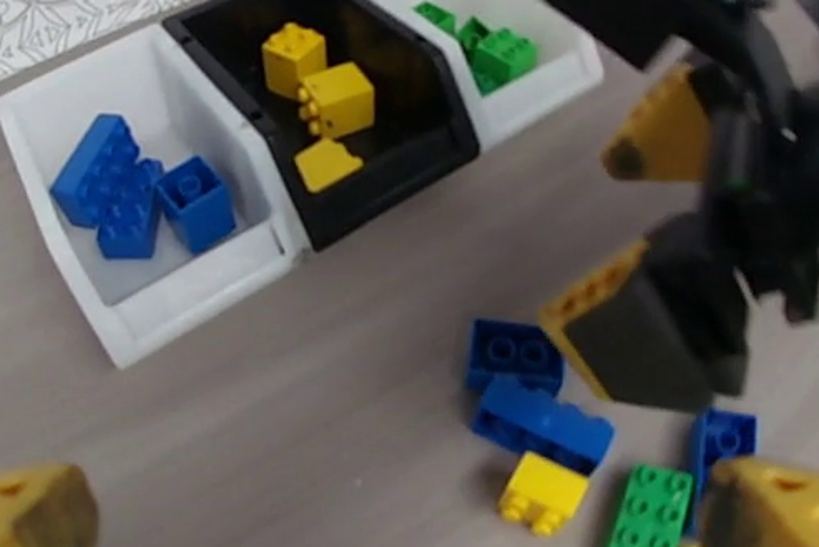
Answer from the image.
To grab the blue brick at <519, 418> from the side while staying clear of the blue lego at <195, 197>, approach from its right or left side, camera's view?
1. right
2. left
1
To crop the blue brick at <519, 418> out of the photo while keeping the blue lego at <195, 197>, which edge should you trim from: top or bottom?
1. bottom
2. top
1
Is the statement 'the blue lego at <195, 197> is to the left of the gripper, as the camera sees it' false or true?
1. true
2. false
1
